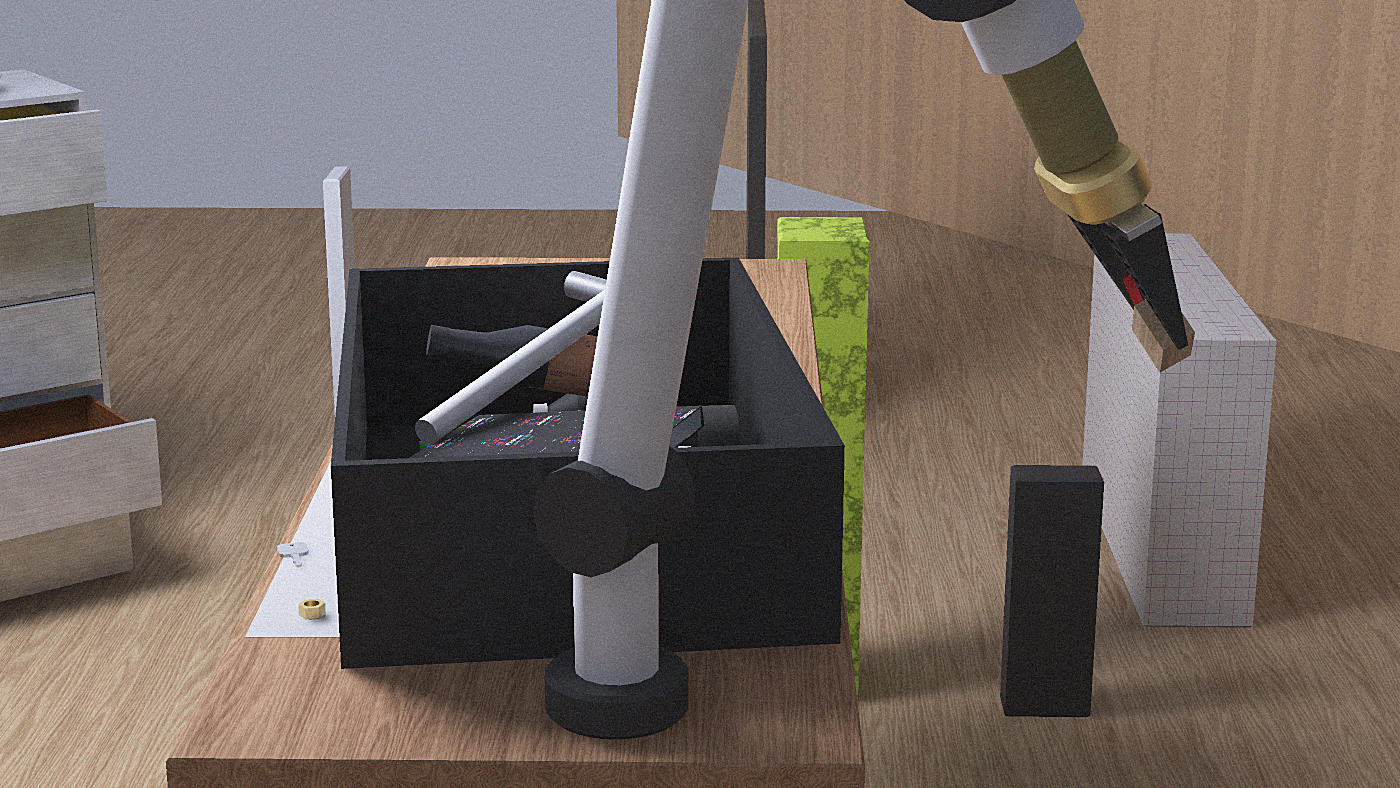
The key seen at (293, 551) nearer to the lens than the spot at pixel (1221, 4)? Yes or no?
Yes.

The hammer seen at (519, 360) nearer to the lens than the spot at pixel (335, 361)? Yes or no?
Yes.

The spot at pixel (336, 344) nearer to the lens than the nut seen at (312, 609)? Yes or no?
No.

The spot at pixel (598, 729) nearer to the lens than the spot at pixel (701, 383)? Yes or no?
Yes.

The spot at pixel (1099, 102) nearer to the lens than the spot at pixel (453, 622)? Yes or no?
Yes.

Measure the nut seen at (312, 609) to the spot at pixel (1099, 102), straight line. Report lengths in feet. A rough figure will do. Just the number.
3

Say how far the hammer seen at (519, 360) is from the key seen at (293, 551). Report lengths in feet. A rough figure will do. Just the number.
1

